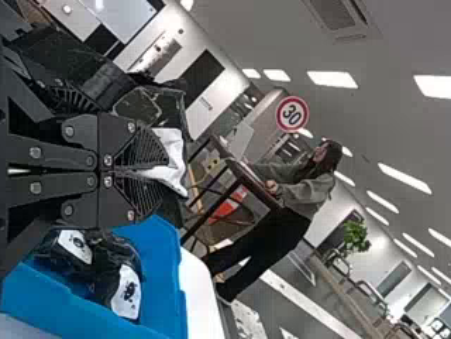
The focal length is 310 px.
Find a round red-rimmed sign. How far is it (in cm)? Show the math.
Position in the image: (292, 115)
Opposite edges: (292, 96), (292, 132)
Size in pixels = 132 - 96 = 36 px
True size: about 46.0 cm
Distance = focal length * true size / size in pixels = 310 * 46.0 / 36 = 396.1 cm
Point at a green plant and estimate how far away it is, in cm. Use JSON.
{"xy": [357, 236], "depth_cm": 662.1}
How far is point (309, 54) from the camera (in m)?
4.268
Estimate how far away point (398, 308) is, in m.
6.109
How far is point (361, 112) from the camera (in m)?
4.450
